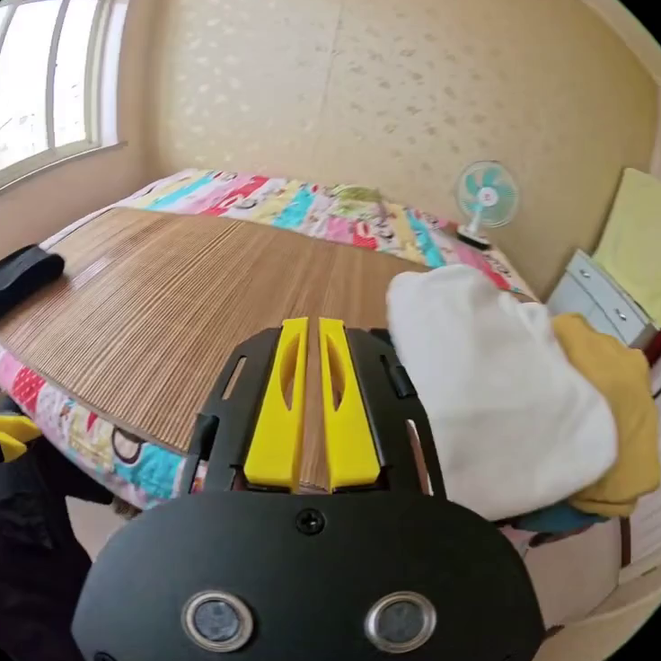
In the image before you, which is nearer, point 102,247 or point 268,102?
point 102,247

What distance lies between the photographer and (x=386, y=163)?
64.43 inches

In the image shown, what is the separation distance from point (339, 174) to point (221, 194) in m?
0.915

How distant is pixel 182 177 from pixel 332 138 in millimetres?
1208

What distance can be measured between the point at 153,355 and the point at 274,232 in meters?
0.779

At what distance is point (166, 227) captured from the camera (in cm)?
92.9

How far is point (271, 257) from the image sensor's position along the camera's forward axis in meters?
0.888

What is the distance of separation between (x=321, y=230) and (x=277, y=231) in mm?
239

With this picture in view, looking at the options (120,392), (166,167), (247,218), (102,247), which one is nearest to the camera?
(120,392)

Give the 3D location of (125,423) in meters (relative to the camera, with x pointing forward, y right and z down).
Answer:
(0.349, -0.376, 0.176)

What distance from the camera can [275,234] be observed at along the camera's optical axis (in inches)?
40.55

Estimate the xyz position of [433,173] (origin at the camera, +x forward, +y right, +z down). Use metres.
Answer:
(1.640, 0.817, -1.190)

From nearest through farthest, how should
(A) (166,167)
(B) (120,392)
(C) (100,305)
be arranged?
1. (B) (120,392)
2. (C) (100,305)
3. (A) (166,167)

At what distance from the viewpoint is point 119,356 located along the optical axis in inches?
17.12

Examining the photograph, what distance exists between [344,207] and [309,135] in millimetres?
725

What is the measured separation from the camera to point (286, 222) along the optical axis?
3.858ft

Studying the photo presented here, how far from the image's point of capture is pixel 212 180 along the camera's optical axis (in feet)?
5.136

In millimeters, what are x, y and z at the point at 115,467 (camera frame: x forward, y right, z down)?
(309, -384, 255)

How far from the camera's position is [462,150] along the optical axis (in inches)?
58.46

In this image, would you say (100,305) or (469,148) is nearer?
(100,305)

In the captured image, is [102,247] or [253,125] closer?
[102,247]

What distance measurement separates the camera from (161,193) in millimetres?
1256

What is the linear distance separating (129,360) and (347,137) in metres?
1.939
